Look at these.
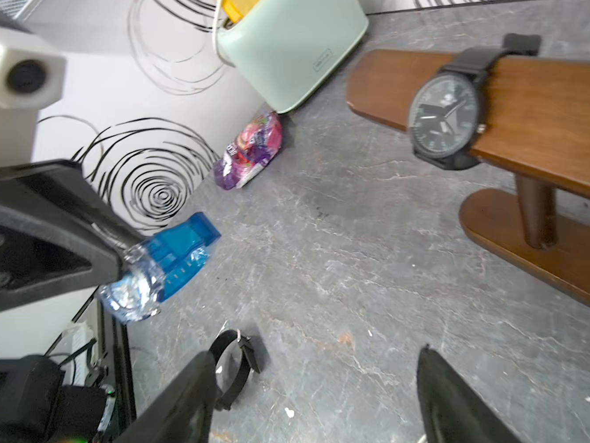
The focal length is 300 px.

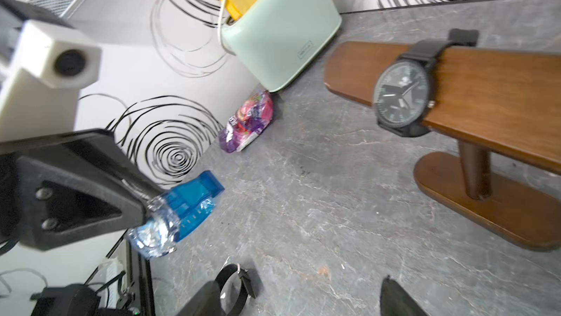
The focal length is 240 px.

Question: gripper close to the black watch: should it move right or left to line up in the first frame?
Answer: right

